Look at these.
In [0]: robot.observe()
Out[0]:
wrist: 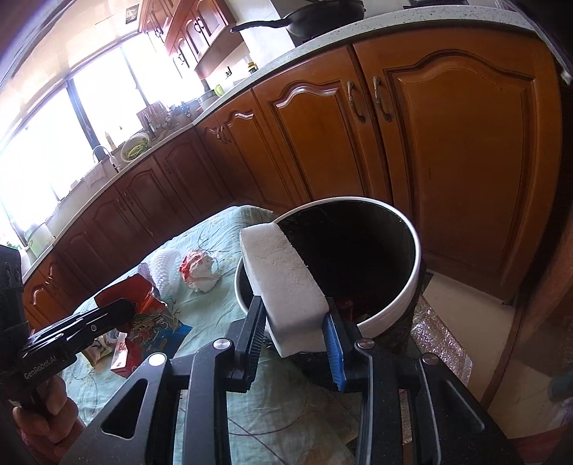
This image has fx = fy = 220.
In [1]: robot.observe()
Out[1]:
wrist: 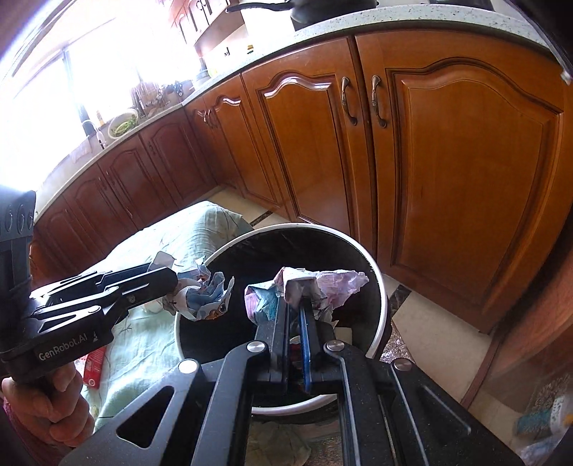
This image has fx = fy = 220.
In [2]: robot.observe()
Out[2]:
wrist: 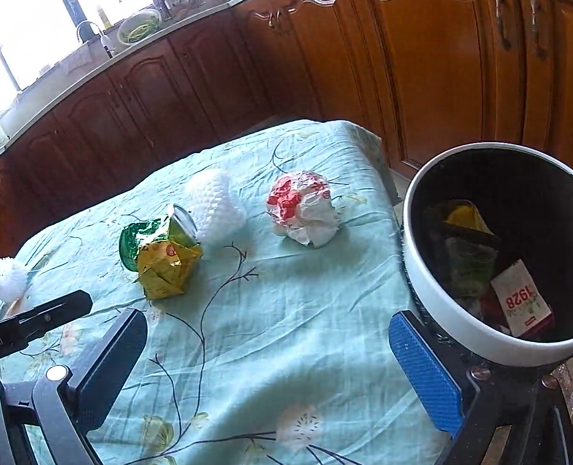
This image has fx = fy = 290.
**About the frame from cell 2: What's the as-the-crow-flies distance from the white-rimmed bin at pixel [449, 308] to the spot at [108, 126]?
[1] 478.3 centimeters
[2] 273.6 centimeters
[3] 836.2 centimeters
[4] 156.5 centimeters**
4

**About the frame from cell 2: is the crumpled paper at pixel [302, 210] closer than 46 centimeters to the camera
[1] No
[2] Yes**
2

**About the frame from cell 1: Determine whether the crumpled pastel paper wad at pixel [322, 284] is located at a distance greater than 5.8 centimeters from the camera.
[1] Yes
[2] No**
1

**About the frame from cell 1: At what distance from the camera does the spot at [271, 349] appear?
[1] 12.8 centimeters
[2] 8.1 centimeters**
2

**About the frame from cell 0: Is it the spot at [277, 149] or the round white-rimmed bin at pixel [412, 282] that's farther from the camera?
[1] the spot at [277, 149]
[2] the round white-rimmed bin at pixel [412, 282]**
1

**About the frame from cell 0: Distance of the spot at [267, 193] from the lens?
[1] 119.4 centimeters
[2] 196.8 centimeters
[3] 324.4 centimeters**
1

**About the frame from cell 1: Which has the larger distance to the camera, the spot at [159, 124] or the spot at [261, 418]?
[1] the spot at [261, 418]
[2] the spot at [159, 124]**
2

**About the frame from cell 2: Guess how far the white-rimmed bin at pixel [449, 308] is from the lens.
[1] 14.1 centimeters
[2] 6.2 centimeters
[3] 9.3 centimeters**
1

